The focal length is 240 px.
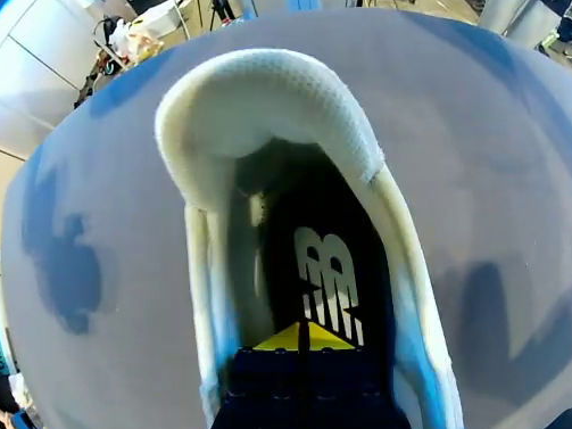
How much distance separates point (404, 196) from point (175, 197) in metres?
0.166

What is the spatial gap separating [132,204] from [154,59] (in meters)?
0.191

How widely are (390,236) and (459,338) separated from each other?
13.6 cm

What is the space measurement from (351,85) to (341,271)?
146 mm

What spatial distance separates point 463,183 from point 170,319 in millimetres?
241

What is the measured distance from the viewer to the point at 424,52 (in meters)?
0.165

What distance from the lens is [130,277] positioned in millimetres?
169

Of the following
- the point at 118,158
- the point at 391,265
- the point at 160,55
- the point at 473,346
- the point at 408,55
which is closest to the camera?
the point at 391,265

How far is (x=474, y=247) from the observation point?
5.09 inches

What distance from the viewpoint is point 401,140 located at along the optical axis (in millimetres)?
152

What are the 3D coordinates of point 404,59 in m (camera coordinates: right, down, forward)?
(0.102, -0.143, 0.166)

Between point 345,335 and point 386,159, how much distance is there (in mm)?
115

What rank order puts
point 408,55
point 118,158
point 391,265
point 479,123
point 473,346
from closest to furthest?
point 391,265 < point 473,346 < point 479,123 < point 408,55 < point 118,158

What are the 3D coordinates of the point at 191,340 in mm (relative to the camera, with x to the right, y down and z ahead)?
(-72, 91, 151)

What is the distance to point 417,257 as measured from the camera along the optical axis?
58 mm

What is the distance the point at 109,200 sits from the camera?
0.188 m

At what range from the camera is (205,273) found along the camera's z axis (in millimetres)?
72

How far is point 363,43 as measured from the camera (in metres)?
0.175

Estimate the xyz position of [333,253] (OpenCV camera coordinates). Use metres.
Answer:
(0.021, 0.017, 0.106)

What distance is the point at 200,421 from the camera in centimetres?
13.6

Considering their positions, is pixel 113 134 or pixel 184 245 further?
pixel 113 134

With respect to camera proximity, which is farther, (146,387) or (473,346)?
(146,387)
